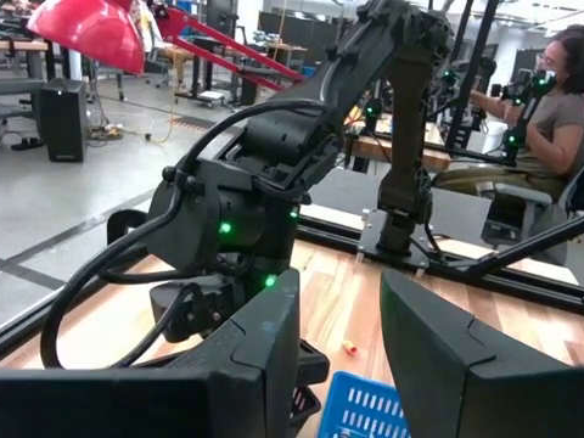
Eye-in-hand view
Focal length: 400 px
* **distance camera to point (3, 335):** 41.8 cm
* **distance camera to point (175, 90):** 617.9 cm
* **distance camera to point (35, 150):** 358.5 cm
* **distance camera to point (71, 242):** 229.0 cm
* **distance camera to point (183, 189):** 26.9 cm
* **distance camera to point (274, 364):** 6.6 cm
